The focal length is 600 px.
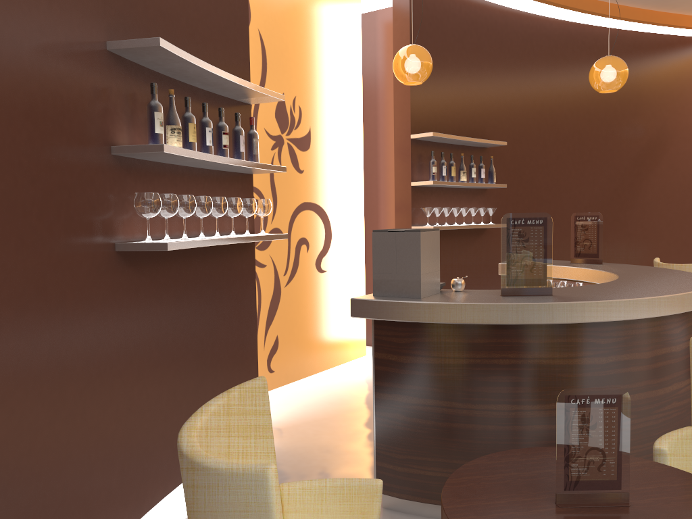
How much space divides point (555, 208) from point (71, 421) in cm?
619

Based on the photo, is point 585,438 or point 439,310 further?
point 439,310

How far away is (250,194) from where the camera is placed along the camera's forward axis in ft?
12.7

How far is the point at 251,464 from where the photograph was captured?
3.97ft

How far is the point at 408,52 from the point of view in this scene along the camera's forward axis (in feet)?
14.3

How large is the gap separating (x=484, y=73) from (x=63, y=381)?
18.1 ft

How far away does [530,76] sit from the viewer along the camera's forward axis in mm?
6886

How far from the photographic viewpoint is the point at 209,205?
122 inches

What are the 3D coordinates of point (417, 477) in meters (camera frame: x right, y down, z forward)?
(0.35, 1.08, 2.97)

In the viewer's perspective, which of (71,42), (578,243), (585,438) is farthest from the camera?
(578,243)

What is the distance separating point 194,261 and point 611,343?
2.19 metres

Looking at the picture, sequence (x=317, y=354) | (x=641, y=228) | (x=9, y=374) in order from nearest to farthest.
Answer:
(x=9, y=374)
(x=317, y=354)
(x=641, y=228)

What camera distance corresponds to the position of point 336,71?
596cm

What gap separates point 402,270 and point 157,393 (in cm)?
136

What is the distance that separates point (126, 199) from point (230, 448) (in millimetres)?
1459

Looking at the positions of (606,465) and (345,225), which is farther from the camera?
(345,225)

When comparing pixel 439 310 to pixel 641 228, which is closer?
pixel 439 310

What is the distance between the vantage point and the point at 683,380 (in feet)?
10.3

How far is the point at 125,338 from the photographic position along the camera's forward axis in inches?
107

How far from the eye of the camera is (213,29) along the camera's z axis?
348cm

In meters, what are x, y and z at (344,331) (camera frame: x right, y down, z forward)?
(-0.01, 0.74, 6.19)

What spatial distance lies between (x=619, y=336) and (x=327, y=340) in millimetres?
3435

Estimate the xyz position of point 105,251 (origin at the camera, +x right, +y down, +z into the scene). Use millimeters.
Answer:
(-1027, -36, 2562)
